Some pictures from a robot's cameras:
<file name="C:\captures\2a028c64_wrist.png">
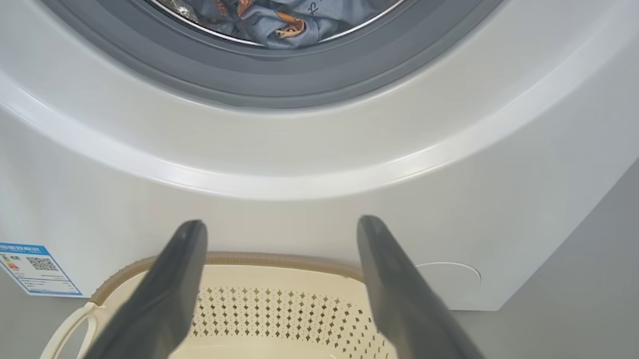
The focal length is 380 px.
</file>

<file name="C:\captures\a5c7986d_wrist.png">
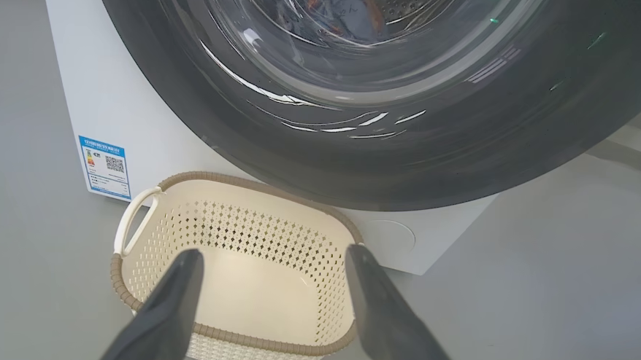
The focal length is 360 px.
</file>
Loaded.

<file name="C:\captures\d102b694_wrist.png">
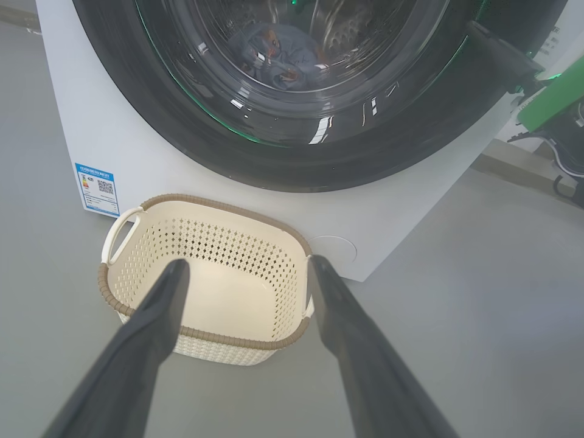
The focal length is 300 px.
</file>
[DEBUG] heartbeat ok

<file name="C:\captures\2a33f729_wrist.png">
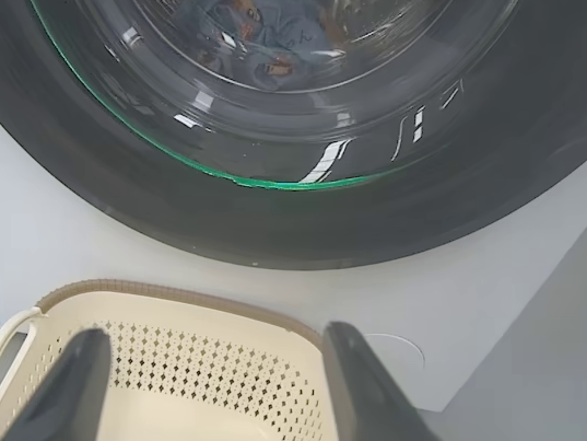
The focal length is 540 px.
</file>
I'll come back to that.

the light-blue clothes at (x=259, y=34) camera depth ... 46.2 cm.
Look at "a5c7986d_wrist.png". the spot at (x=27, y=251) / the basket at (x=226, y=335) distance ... 35.4 cm.
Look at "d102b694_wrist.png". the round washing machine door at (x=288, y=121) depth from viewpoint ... 38.2 cm.
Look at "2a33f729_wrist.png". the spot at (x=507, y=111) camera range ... 36.0 cm.
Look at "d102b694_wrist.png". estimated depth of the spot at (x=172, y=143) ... 37.6 cm.
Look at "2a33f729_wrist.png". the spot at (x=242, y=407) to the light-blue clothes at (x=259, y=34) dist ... 36.7 cm.
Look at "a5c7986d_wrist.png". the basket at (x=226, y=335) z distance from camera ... 32.0 cm.
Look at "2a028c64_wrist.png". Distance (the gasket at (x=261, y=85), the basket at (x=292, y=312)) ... 26.0 cm.
